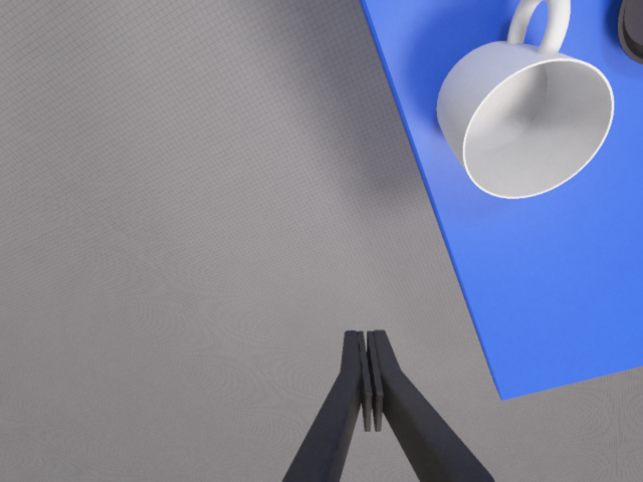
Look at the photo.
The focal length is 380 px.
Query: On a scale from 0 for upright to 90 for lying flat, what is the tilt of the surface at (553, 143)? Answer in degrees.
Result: 2 deg
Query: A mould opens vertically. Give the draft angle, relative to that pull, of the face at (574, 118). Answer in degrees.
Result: 2 deg
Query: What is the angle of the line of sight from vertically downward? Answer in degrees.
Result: 37 deg
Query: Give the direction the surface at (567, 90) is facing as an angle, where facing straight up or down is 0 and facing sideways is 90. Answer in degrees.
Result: 87 deg
